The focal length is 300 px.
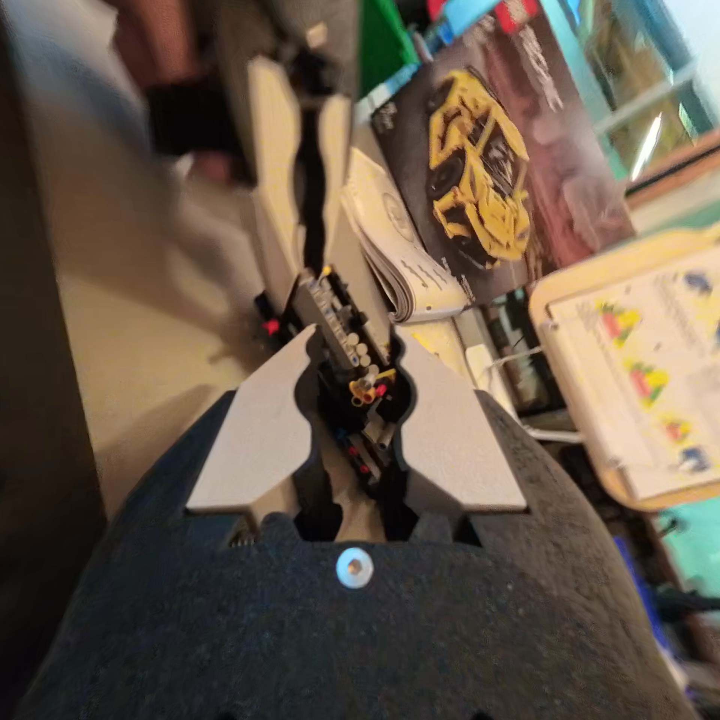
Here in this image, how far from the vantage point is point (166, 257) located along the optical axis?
159mm

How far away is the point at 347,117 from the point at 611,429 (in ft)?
1.560

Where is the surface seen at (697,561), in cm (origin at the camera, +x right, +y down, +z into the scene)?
(313.2, 187.1, 280.4)

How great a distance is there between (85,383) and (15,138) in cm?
9.7

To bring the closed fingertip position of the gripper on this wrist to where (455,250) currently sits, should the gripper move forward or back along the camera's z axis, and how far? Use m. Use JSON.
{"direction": "forward", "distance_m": 0.362}

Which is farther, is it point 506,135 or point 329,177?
point 506,135

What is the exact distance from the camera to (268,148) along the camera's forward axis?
4.80 inches

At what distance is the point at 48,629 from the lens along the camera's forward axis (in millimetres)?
80

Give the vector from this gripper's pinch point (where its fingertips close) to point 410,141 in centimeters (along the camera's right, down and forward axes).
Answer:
(8.5, -35.0, 35.4)

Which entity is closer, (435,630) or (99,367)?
(435,630)

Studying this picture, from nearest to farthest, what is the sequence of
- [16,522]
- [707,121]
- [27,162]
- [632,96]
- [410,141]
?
[16,522], [27,162], [410,141], [707,121], [632,96]

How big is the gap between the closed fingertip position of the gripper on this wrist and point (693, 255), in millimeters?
525

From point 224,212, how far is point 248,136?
3.99 inches

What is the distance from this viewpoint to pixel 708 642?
1.377m

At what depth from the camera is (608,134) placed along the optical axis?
11.314ft

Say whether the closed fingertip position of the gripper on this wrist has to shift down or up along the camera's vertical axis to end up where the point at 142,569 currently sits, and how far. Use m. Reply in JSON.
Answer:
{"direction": "down", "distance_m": 0.052}

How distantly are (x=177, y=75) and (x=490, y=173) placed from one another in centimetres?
48.1

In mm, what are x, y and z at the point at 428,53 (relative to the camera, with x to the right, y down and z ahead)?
(400, -1805, 1777)

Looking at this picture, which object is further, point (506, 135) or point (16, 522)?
point (506, 135)

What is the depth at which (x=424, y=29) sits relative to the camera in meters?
3.324

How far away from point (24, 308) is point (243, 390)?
79 mm

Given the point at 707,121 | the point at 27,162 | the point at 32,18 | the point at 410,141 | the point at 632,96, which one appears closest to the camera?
the point at 27,162

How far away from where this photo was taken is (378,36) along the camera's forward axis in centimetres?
41.1

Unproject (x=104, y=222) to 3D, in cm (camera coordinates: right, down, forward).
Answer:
(-11.9, -6.4, 14.1)

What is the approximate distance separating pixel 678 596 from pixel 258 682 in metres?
0.828

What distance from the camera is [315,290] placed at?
16.7cm

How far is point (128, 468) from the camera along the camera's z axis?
0.388 feet
